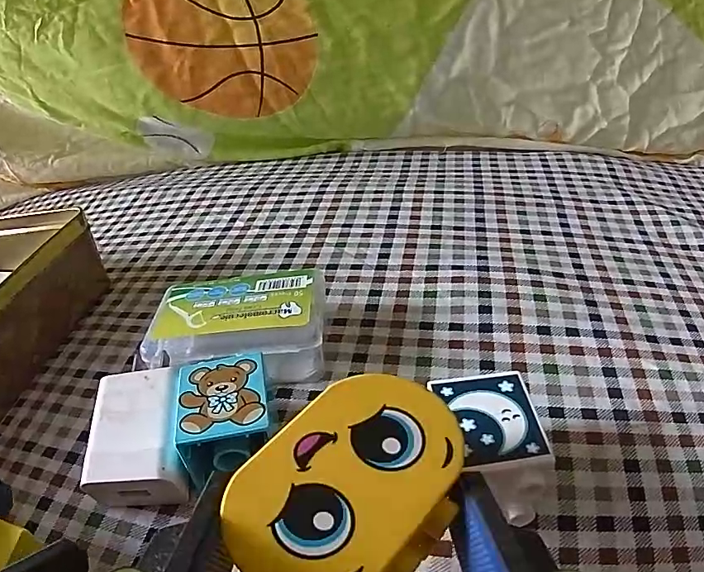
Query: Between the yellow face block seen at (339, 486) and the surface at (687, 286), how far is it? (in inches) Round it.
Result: Looks like 9 in.
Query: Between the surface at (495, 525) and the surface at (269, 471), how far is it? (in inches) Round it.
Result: Looks like 2 in.
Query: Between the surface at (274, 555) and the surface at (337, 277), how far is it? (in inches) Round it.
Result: Looks like 8 in.
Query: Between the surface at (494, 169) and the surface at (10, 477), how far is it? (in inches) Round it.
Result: Looks like 15 in.
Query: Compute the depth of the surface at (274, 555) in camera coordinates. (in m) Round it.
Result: The surface at (274, 555) sits about 0.09 m away.
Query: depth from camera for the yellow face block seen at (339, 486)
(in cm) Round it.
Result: 10 cm from the camera.
